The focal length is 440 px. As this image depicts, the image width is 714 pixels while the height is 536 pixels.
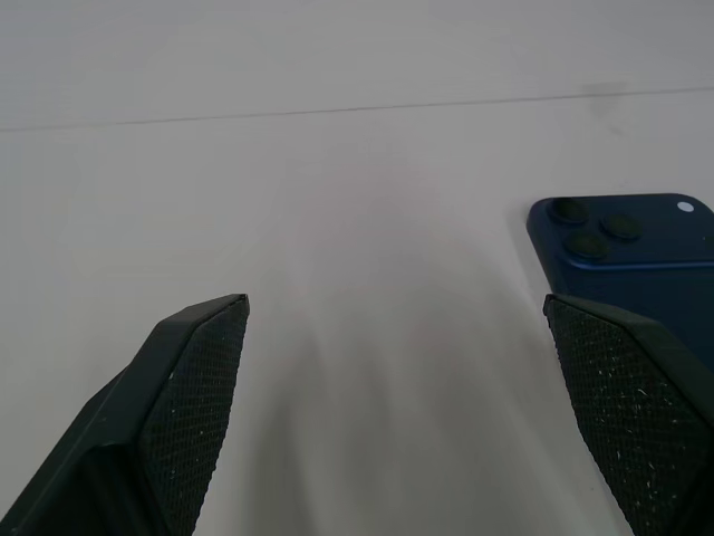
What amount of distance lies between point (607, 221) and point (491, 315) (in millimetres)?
60

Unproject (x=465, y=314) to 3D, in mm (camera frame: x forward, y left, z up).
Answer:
(156, -39, -16)

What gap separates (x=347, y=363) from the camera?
5.70 inches

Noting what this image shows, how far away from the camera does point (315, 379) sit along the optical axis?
141 millimetres

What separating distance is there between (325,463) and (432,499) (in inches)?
1.22

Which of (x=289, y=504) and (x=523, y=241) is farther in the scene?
(x=523, y=241)

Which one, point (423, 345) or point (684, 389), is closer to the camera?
point (684, 389)

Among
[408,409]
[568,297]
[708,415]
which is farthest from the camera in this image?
[408,409]

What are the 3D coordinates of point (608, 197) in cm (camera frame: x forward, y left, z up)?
(17.9, -10.3, 3.0)

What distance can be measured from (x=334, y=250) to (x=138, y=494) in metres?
0.123

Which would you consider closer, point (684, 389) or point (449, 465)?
point (684, 389)

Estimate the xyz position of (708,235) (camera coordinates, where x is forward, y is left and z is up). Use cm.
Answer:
(16.5, -13.4, 1.3)

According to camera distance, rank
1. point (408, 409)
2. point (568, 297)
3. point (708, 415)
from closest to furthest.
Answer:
point (708, 415) → point (568, 297) → point (408, 409)

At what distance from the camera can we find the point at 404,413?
0.439 feet

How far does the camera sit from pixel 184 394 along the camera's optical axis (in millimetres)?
67

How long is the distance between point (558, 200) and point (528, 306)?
0.156 feet

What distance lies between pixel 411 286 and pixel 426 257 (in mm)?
16

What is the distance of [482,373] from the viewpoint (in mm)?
140

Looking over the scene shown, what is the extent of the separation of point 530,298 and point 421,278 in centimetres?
4.1

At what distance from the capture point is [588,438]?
0.271 feet

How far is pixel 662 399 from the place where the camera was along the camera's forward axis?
0.063 metres

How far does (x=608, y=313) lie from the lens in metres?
0.081

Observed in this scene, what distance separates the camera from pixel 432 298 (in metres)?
0.160
